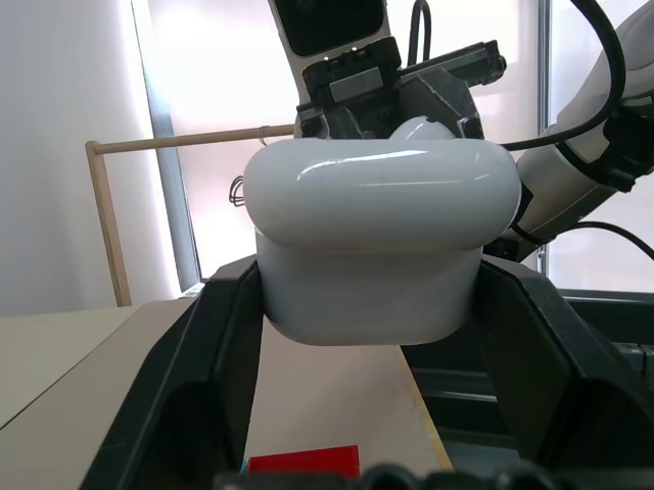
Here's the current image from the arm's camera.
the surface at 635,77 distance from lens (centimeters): 23.0
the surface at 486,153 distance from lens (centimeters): 7.5
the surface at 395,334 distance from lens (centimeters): 9.4
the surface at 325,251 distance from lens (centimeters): 8.2
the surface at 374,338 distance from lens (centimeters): 9.6
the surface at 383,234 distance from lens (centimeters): 7.5
